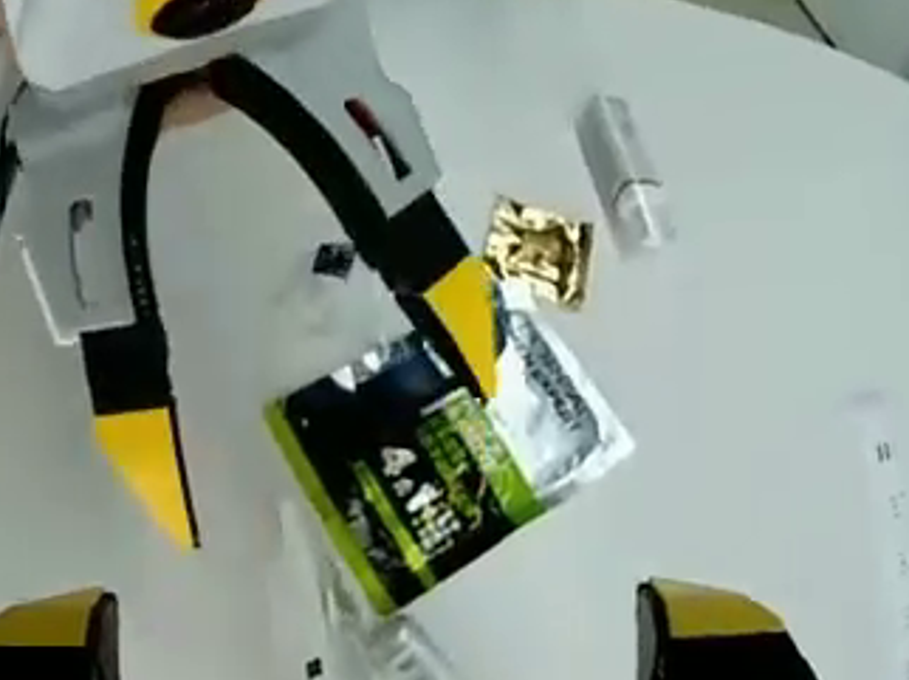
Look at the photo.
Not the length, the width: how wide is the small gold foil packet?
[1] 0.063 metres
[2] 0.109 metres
[1]
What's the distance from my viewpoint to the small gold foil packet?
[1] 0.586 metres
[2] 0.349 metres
[2]
